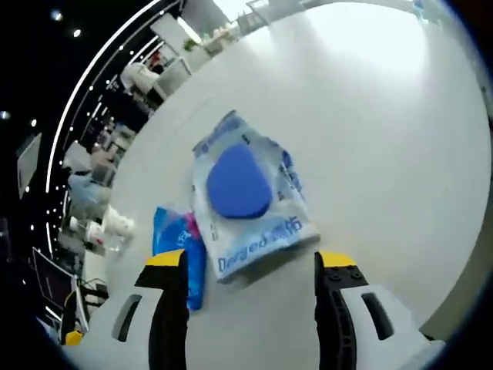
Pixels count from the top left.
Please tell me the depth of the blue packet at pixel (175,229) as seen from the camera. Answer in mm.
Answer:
It's roughly 186 mm from the lens.
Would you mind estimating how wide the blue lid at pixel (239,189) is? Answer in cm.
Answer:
Just about 6.9 cm.
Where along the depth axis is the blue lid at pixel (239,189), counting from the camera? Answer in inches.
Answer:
Somewhere near 7.0 in.
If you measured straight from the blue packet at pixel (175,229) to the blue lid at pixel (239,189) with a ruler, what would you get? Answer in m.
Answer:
Looks like 0.099 m.
